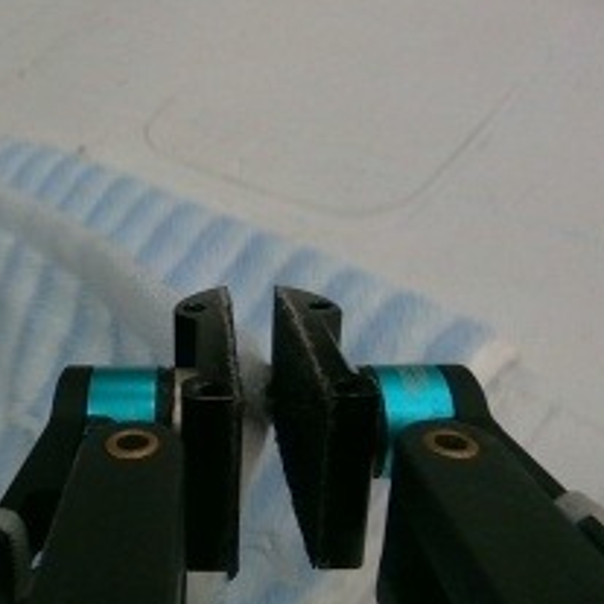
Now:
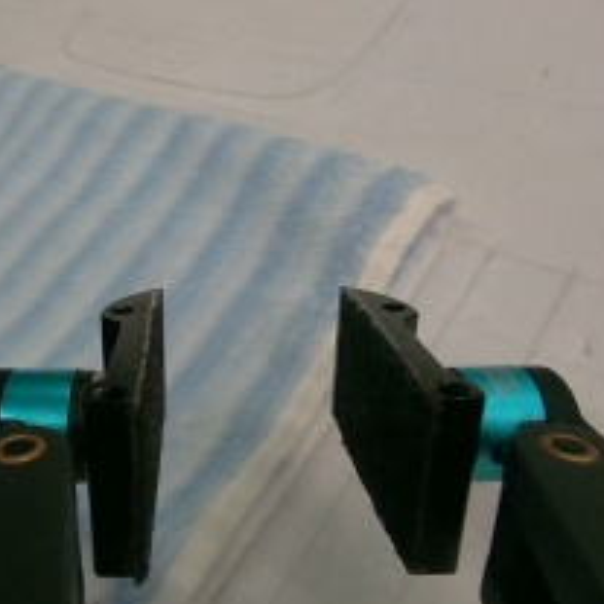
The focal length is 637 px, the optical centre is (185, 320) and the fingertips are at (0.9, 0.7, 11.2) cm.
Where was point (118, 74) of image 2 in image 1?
[195, 171]
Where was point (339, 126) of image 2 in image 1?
[408, 252]
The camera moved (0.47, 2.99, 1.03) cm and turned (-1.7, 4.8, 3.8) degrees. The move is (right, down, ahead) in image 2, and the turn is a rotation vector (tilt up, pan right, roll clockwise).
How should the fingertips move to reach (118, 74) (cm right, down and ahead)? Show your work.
Same point in image 1: (195, 171)
Lens distortion: small
With the camera's turn undone = (195, 171) rotated by (1.7, -4.8, -3.8) degrees = (131, 152)
Shift in y = 152 - 74 = 78 px
Pixels from centre = 152 - 320 = -168 px
Depth = (focal length × move down - pixels from centre × move ahead) / shift = (637 × 2.99 - (-168) × 1.03) / 78 = (1904.63 - (-173.04)) / 78 = 2077.67 / 78 = 26.6 cm
Right of the camera = (x - centre x) × depth / focal length = (118 - 185) × 26.6 / 637 = -2.8 cm
Down from the camera = (y - centre y) × depth / focal length = (74 - 320) × 26.6 / 637 = -10.3 cm
From the fingertips = (right, down, depth) - fingertips = (-2.8, -10.3, 26.6) - (0.9, 0.7, 11.2) = (-3.7, -11.0, 15.4) cm
Between the fingers? no
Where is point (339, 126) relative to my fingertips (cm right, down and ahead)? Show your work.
Same point in image 1: (408, 252)
Lens distortion: small
With the camera's turn undone = (408, 252) rotated by (1.7, -4.8, -3.8) degrees = (345, 222)
Shift in y = 222 - 126 = 96 px
Pixels from centre = 222 - 320 = -98 px
Depth = (focal length × move down - pixels from centre × move ahead) / shift = (637 × 2.99 - (-98) × 1.03) / 96 = (1904.63 - (-100.94)) / 96 = 2005.57 / 96 = 20.9 cm
Right of the camera = (x - centre x) × depth / focal length = (339 - 185) × 20.9 / 637 = 5.1 cm
Down from the camera = (y - centre y) × depth / focal length = (126 - 320) × 20.9 / 637 = -6.4 cm
From the fingertips = (right, down, depth) - fingertips = (5.1, -6.4, 20.9) - (0.9, 0.7, 11.2) = (4.2, -7.1, 9.7) cm
Between the fingers? no
